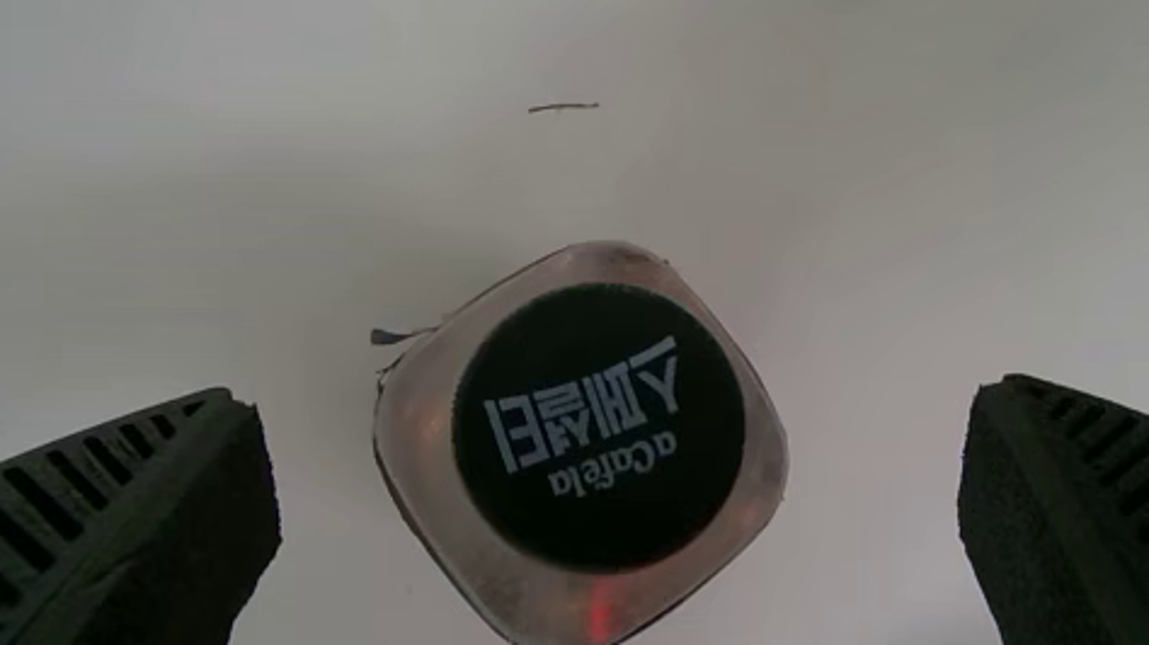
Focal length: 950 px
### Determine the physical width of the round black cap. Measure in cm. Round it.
4

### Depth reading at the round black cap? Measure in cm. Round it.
12

